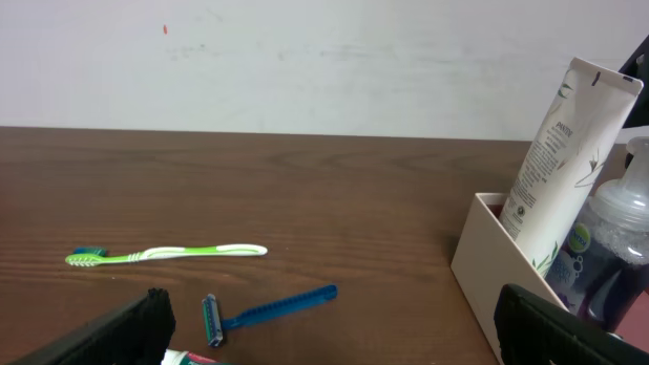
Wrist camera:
Question: what is distance of the spot at (54, 339) to the camera
(Unit: meters)
Answer: 0.260 metres.

Question: what is distance of the spot at (119, 63) to the camera
(Unit: meters)
Answer: 0.542 metres.

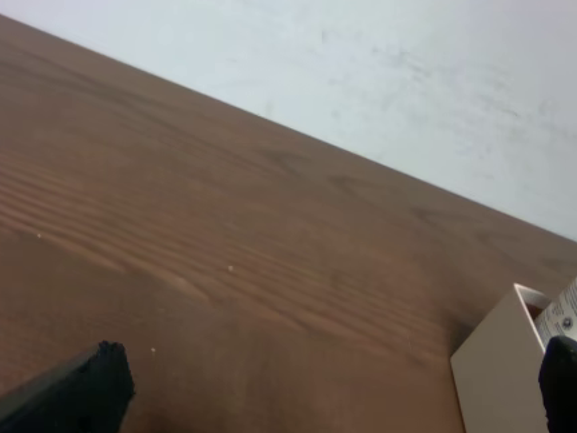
Question: what is distance of the spot at (311, 233) to the camera
(Unit: meters)
Answer: 0.431 metres.

Question: what is distance of the spot at (124, 30) to the camera
(Unit: meters)
Answer: 0.576 metres.

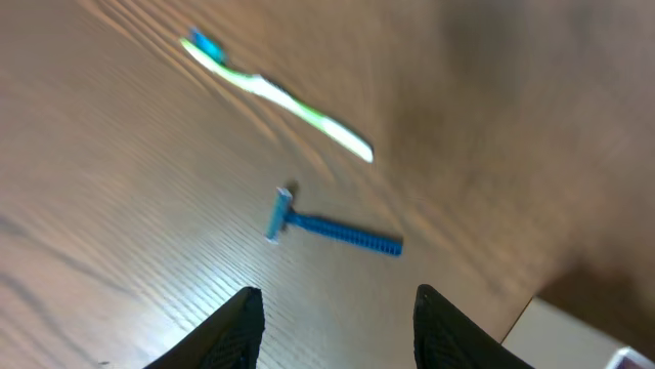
Question: what is distance of the spot at (329, 19) to the camera
(Unit: meters)
Answer: 0.292 metres.

Question: what is distance of the spot at (167, 261) to the camera
(Unit: meters)
Answer: 0.288 metres.

